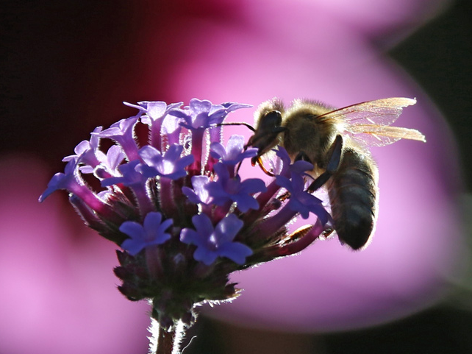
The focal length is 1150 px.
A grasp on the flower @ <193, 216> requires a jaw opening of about 0.7 in.
